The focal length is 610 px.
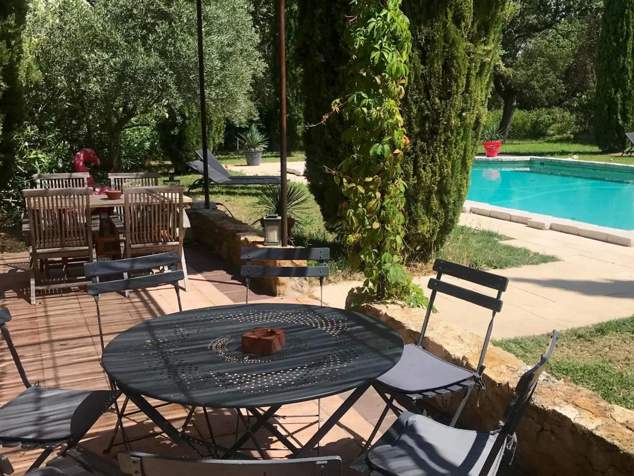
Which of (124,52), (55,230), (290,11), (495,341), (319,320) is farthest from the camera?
(290,11)

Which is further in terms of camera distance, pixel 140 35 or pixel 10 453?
pixel 140 35

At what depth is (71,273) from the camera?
246 inches

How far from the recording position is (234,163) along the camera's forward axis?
17157mm

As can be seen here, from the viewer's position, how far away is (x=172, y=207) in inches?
219

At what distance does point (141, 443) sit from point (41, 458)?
26.7 inches

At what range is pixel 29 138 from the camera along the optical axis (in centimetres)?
948

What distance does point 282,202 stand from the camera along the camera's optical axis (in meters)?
5.50

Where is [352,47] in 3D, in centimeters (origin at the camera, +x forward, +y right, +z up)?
(386, 22, 121)

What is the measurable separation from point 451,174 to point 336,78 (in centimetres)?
153

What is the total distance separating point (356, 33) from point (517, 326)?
94.7 inches

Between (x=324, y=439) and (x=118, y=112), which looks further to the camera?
(x=118, y=112)

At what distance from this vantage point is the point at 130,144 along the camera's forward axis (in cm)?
1395

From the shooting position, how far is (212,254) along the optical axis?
7187mm

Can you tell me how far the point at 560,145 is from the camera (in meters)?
22.0

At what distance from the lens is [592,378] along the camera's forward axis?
11.5 ft

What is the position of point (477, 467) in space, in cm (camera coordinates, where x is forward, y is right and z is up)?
(205, 54, -77)

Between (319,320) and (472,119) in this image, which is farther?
(472,119)

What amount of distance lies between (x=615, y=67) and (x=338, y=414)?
20.0 m

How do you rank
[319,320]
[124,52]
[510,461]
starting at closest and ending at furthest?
[510,461], [319,320], [124,52]

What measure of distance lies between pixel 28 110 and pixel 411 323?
28.2 feet

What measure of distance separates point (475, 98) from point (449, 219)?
1.28 m

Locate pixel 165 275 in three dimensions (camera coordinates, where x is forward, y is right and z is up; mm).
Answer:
(3150, -767, -191)
